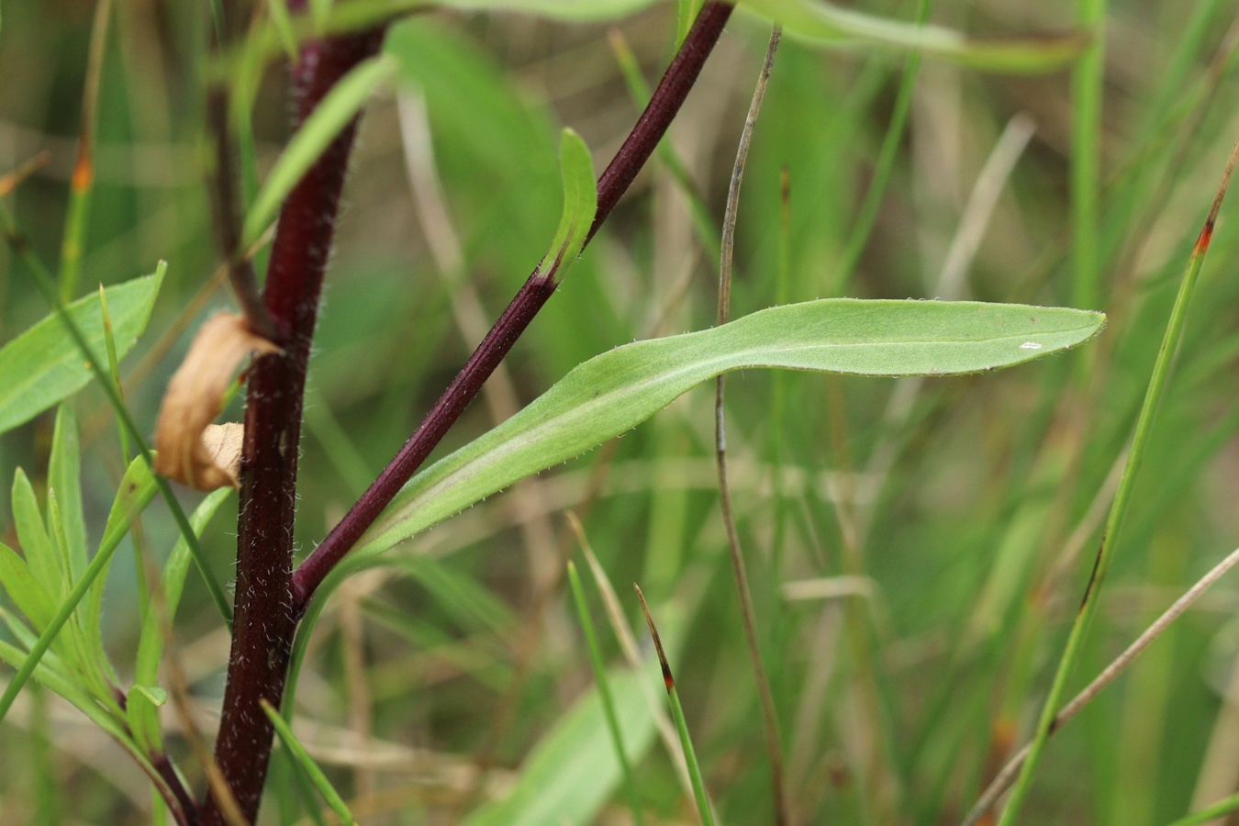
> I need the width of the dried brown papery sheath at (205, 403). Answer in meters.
0.005
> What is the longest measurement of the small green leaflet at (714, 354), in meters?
0.054
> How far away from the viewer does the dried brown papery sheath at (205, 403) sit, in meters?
0.096
